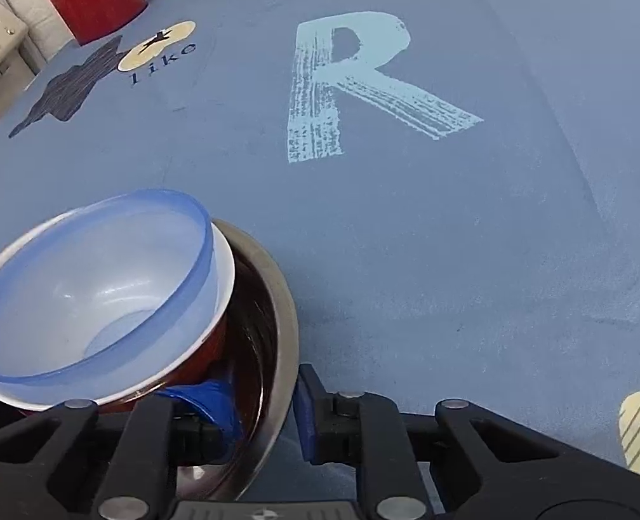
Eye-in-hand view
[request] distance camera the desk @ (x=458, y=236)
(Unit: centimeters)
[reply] 20.9cm
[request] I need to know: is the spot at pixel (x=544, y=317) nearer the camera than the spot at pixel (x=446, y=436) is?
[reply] nope
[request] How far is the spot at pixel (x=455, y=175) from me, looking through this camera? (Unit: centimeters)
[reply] 23.1cm
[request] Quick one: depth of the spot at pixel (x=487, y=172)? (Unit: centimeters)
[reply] 22.6cm
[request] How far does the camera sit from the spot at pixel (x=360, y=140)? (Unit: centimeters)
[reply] 27.0cm
